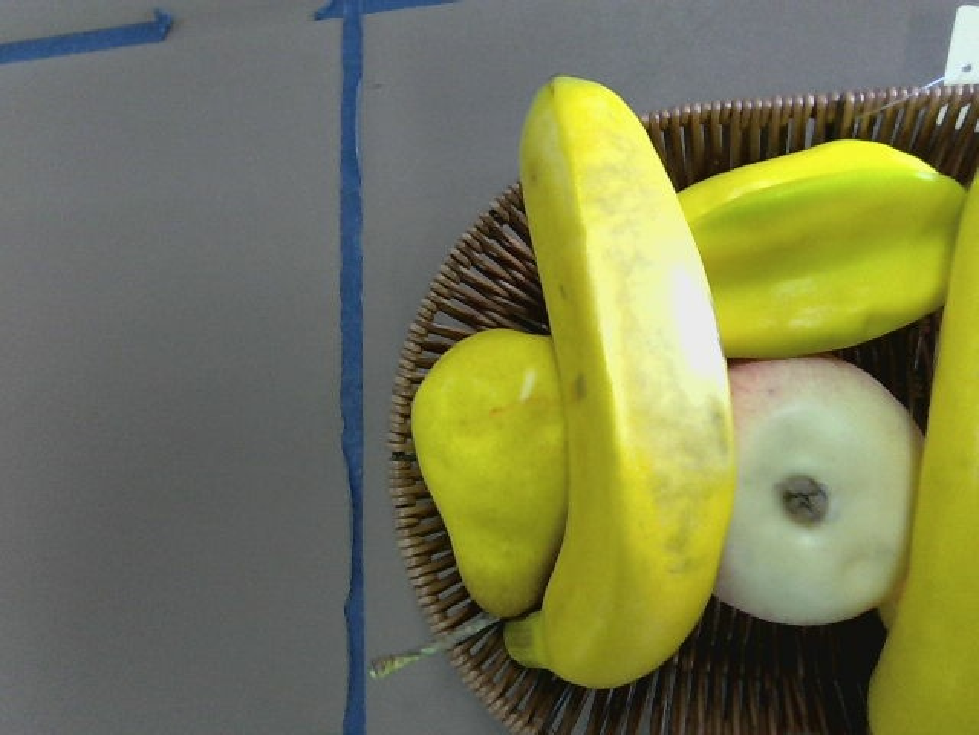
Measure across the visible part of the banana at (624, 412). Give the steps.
Physical size: about 16.2 cm
Endpoints: (616, 684), (634, 113)
Size in pixels = sqrt((634 - 616)^2 + (684 - 113)^2) = 571 px
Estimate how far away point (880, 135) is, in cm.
23.0
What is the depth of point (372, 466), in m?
0.295
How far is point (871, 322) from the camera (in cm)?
20.0
